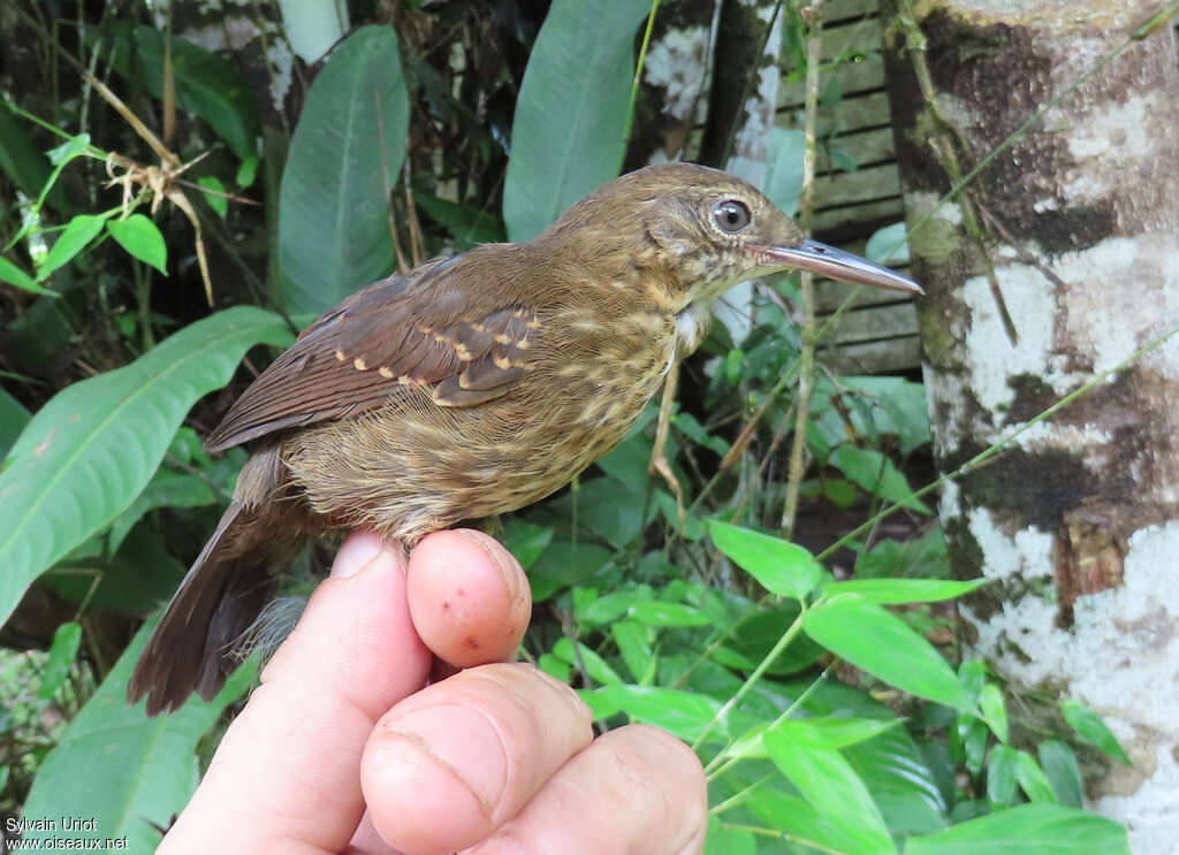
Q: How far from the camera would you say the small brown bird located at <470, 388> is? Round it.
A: about 16 cm
